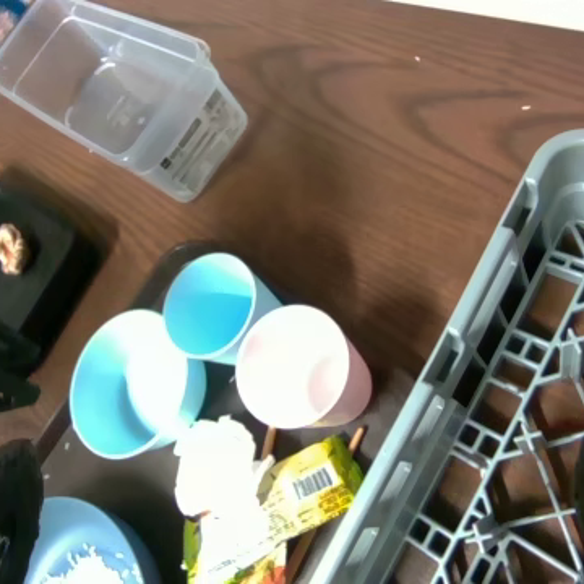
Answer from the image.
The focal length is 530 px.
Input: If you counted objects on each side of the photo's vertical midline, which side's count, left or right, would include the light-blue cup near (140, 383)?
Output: Left.
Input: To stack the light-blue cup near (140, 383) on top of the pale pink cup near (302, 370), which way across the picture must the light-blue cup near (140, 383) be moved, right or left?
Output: Right.
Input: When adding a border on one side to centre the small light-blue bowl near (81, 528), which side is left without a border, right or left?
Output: Right.
